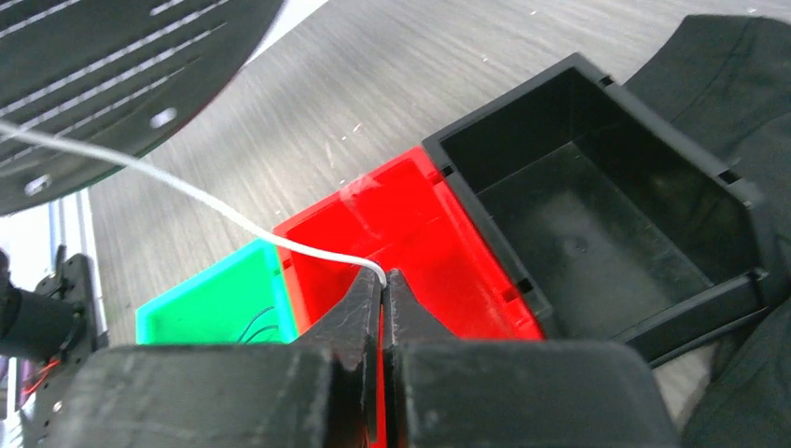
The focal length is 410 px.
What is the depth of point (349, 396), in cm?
4.8
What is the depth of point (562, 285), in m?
0.27
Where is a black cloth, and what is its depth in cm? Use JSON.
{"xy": [713, 83], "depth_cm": 28.1}
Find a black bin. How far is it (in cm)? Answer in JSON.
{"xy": [624, 226], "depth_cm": 27.6}
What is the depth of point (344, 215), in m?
0.29
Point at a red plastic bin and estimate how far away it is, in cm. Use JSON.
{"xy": [394, 219], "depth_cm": 31.0}
